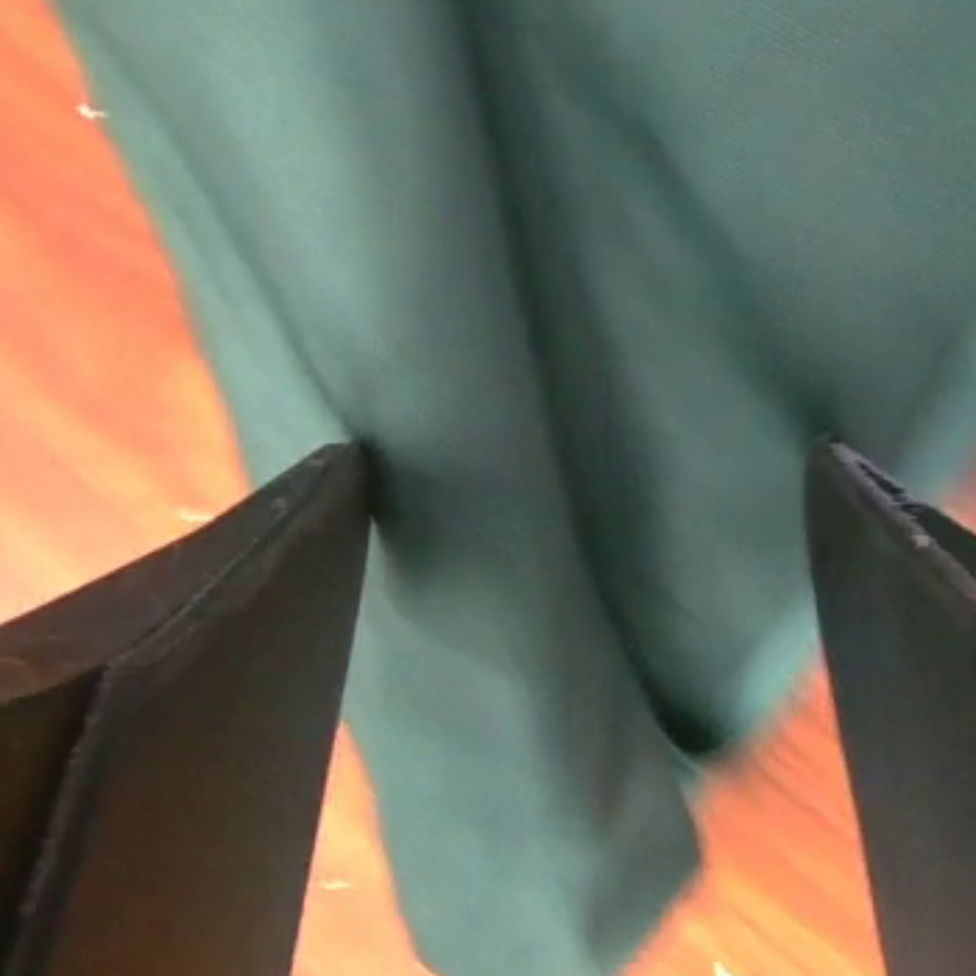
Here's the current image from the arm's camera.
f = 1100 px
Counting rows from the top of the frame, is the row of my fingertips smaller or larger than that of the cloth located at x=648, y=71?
The row number is larger for the fingertips.
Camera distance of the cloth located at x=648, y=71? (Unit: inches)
The cloth located at x=648, y=71 sits 5.5 inches from the camera.
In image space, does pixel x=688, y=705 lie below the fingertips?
Yes.
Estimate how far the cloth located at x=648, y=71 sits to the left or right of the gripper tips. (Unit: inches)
The horizontal offset in the image from the tool tip to the cloth located at x=648, y=71 is 0.3 inches right.
